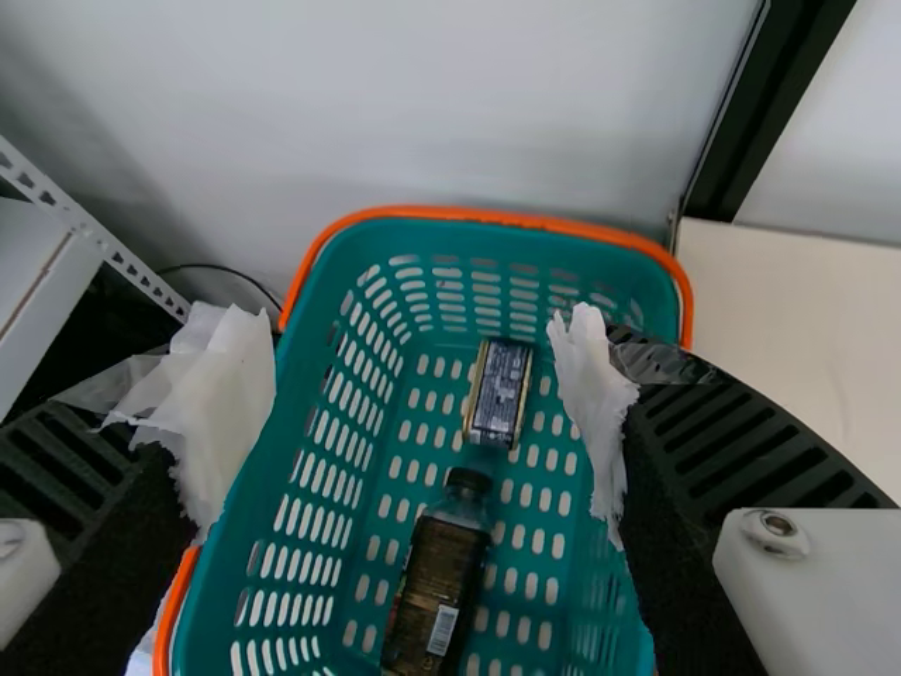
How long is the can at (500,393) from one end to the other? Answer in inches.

3.9in

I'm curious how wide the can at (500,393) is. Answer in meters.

0.051m

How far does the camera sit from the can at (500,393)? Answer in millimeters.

499mm

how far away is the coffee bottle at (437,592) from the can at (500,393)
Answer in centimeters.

17.3cm

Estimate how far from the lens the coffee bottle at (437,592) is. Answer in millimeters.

419mm

